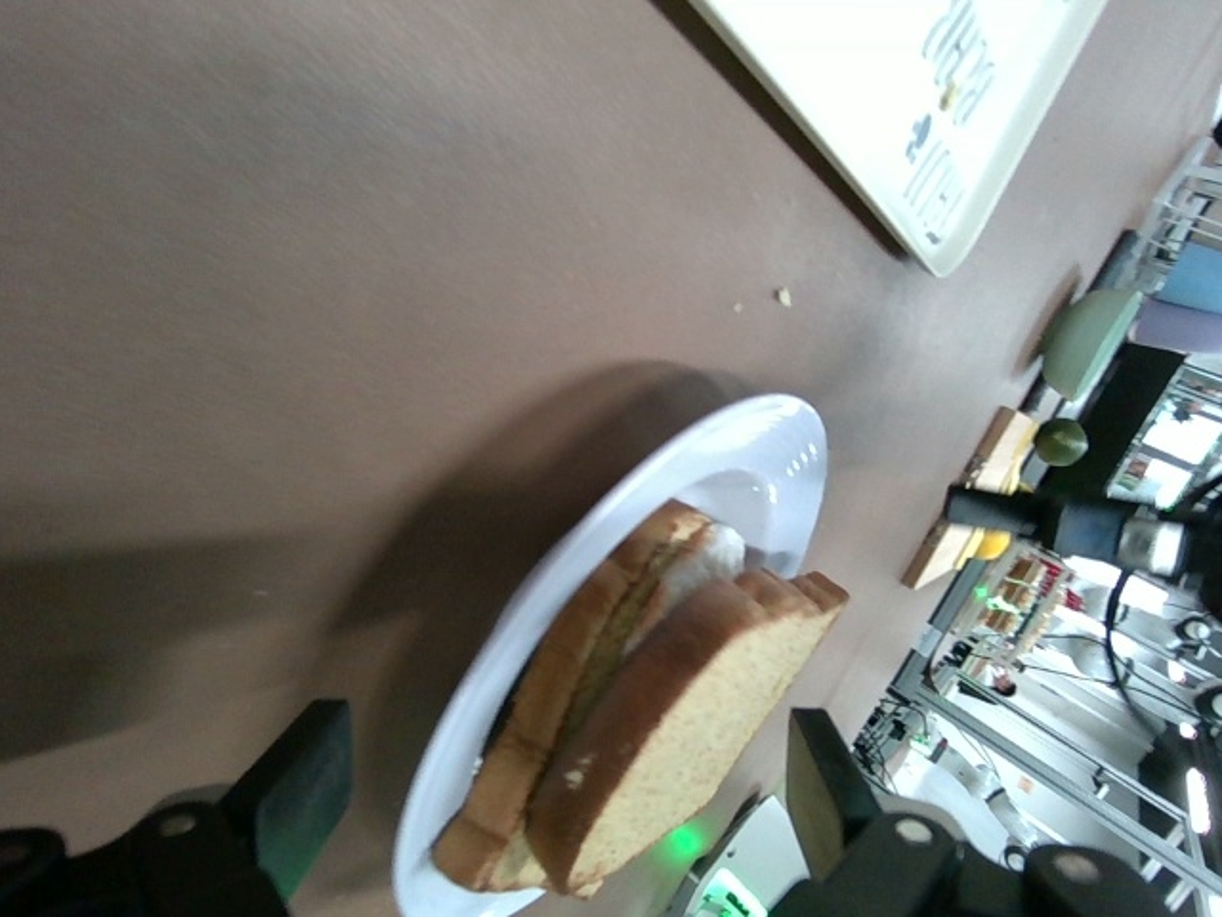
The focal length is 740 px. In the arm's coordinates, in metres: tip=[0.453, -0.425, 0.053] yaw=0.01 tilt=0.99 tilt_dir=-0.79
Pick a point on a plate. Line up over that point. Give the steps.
Plate: at (749, 463)
Where the gripper would land: (480, 666)
Error right in the image ≈ 0.118 m
Error up in the image ≈ -0.014 m, after correcting for the viewing angle (in raw pixels, the point is above the landing spot)
Image right, in the arm's axes = (cos(yaw), sin(yaw)) = (cos(0.01), sin(0.01)) = (1.000, 0.010)
Image up, in the arm's axes = (-sin(yaw), cos(yaw)) = (-0.010, 1.000)
Move = error right * image right + error up * image up = 0.118 * (1.000, 0.010) + (-0.014) * (-0.010, 1.000) = (0.118, -0.013) m
Target = tip + move = (0.453, -0.425) + (0.118, -0.013) = (0.571, -0.438) m
Length of the move = sqrt(0.118^2 + (-0.013)^2) = 0.119 m
Lined up to begin with (within 0.02 m)? 0.119 >= 0.02, so no
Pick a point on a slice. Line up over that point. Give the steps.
Slice: at (690, 698)
Where the gripper would land: (480, 666)
Error right in the image ≈ 0.040 m
Error up in the image ≈ -0.024 m
Image right, in the arm's axes = (cos(yaw), sin(yaw)) = (cos(0.01), sin(0.01)) = (1.000, 0.010)
Image up, in the arm's axes = (-sin(yaw), cos(yaw)) = (-0.010, 1.000)
Move = error right * image right + error up * image up = 0.040 * (1.000, 0.010) + (-0.024) * (-0.010, 1.000) = (0.040, -0.024) m
Target = tip + move = (0.453, -0.425) + (0.040, -0.024) = (0.493, -0.449) m
Length of the move = sqrt(0.040^2 + (-0.024)^2) = 0.047 m
Lined up to begin with (within 0.02 m)? 0.047 >= 0.02, so no
